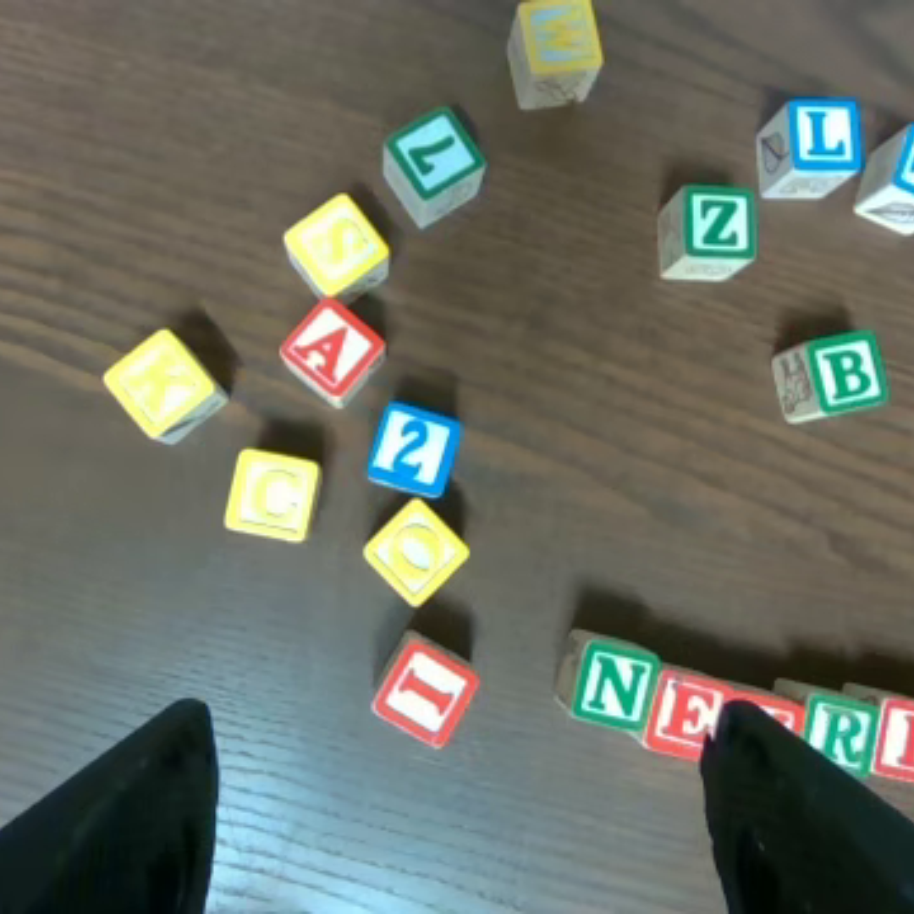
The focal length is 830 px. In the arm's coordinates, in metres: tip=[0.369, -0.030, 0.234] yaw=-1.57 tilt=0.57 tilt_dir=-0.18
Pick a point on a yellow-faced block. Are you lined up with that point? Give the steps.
Yellow-faced block: at (417, 554)
Going straight down, the gripper lands at: (382, 602)
Error right in the image: about 0.011 m
Error up in the image: about 0.020 m
Image right, in the arm's axes = (cos(yaw), sin(yaw)) = (cos(-1.57), sin(-1.57)) = (0.001, -1.000)
Image up, in the arm's axes = (-sin(yaw), cos(yaw)) = (1.000, 0.001)
Move = error right * image right + error up * image up = 0.011 * (0.001, -1.000) + 0.020 * (1.000, 0.001) = (0.020, -0.011) m
Target = tip + move = (0.369, -0.030) + (0.020, -0.011) = (0.389, -0.041) m
Length of the move = sqrt(0.020^2 + (-0.011)^2) = 0.023 m
Lined up (within 0.02 m)? 0.023 >= 0.02, so no
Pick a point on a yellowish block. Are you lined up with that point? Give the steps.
Yellowish block: at (333, 242)
Going straight down, the gripper lands at: (382, 602)
Error right in the image: about -0.023 m
Error up in the image: about 0.137 m
Image right, in the arm's axes = (cos(yaw), sin(yaw)) = (cos(-1.57), sin(-1.57)) = (0.001, -1.000)
Image up, in the arm's axes = (-sin(yaw), cos(yaw)) = (1.000, 0.001)
Move = error right * image right + error up * image up = -0.023 * (0.001, -1.000) + 0.137 * (1.000, 0.001) = (0.137, 0.023) m
Target = tip + move = (0.369, -0.030) + (0.137, 0.023) = (0.506, -0.007) m
Length of the move = sqrt(0.137^2 + 0.023^2) = 0.139 m
Lined up (within 0.02 m)? 0.139 >= 0.02, so no
